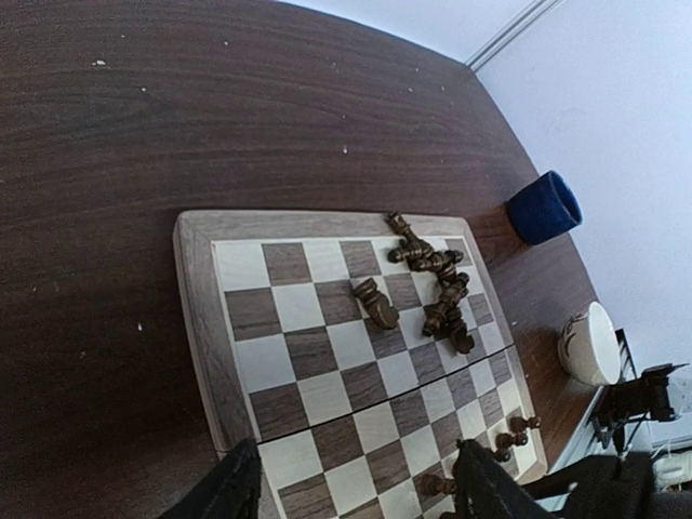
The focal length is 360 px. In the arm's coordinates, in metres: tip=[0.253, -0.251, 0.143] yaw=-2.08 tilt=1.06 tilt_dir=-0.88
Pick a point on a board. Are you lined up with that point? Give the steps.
Board: pixel (354, 408)
Going straight down, the gripper lands at: (237, 453)
Offset right in the picture ≈ 0.065 m
Offset up in the picture ≈ 0.033 m
Picture right, in the arm's axes = (cos(yaw), sin(yaw)) = (cos(-2.08), sin(-2.08)) = (-0.487, -0.873)
Picture up, in the arm's axes = (-sin(yaw), cos(yaw)) = (0.873, -0.487)
Move = offset right * picture right + offset up * picture up = 0.065 * (-0.487, -0.873) + 0.033 * (0.873, -0.487) = (-0.003, -0.073) m
Goal = tip + move = (0.253, -0.251) + (-0.003, -0.073) = (0.250, -0.324) m
Length of the move = sqrt((-0.003)^2 + (-0.073)^2) = 0.073 m
Lined up (within 0.02 m)? 0.073 >= 0.02, so no
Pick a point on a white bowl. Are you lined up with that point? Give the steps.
White bowl: pixel (587, 345)
Going straight down, the gripper lands at: (237, 453)
Offset right in the picture ≈ 0.384 m
Offset up in the picture ≈ 0.112 m
Picture right, in the arm's axes = (cos(yaw), sin(yaw)) = (cos(-2.08), sin(-2.08)) = (-0.487, -0.873)
Picture up, in the arm's axes = (-sin(yaw), cos(yaw)) = (0.873, -0.487)
Move = offset right * picture right + offset up * picture up = 0.384 * (-0.487, -0.873) + 0.112 * (0.873, -0.487) = (-0.089, -0.390) m
Goal = tip + move = (0.253, -0.251) + (-0.089, -0.390) = (0.164, -0.641) m
Length of the move = sqrt((-0.089)^2 + (-0.390)^2) = 0.400 m
Lined up (within 0.02 m)? 0.400 >= 0.02, so no
